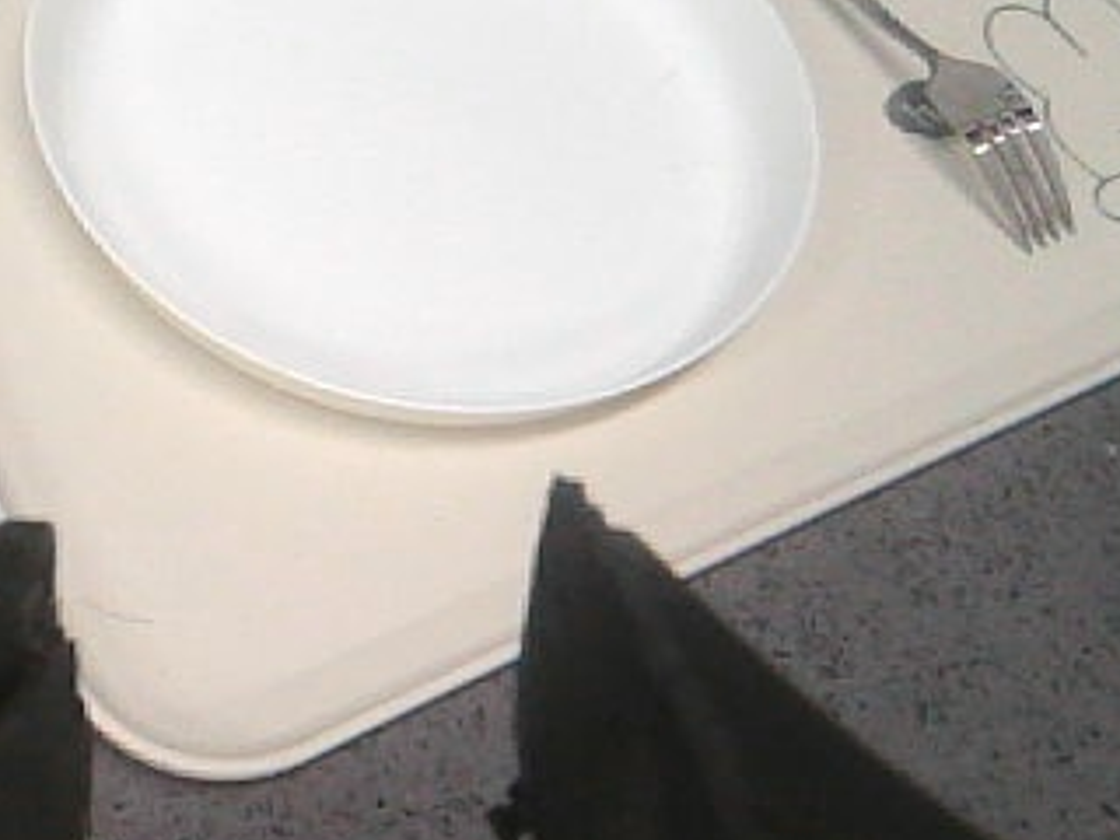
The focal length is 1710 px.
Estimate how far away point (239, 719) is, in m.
0.316
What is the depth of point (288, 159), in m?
0.391
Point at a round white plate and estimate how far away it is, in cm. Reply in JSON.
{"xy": [435, 120], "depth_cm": 40.3}
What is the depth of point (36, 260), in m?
0.369
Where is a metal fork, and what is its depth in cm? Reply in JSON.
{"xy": [971, 103], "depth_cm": 42.8}
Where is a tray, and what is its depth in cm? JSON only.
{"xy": [288, 572], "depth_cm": 33.4}
